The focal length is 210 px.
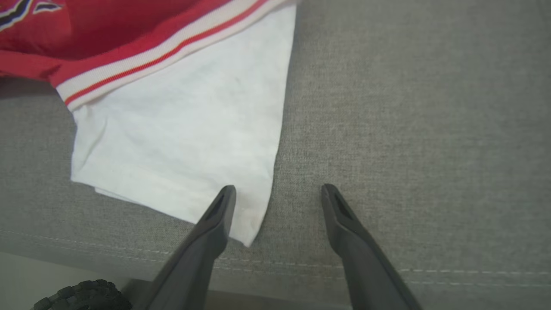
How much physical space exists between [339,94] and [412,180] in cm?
5.4

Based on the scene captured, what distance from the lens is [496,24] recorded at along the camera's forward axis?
0.098m

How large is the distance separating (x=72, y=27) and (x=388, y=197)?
0.645 feet

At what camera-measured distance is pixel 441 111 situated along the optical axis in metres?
0.100

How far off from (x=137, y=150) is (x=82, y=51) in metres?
0.079

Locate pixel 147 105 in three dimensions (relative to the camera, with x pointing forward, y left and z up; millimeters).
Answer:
(121, 73, 39)

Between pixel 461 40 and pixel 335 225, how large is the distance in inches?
4.50

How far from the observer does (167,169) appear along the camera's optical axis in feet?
0.390

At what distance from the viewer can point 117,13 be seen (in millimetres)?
113

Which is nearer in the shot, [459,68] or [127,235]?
[459,68]

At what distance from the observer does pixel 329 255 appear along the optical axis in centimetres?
10.4

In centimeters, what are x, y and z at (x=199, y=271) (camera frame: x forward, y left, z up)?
(6.6, 2.3, -3.1)

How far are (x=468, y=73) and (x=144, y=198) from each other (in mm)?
182

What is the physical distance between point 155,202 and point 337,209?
0.098 metres

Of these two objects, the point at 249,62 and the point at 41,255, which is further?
the point at 41,255

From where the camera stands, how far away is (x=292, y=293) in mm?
108

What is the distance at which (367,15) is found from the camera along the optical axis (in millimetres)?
106

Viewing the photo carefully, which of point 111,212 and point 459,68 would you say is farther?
point 111,212

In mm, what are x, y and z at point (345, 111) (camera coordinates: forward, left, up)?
(108, -36, 31)

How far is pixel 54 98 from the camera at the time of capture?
0.146m

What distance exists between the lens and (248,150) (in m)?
0.112
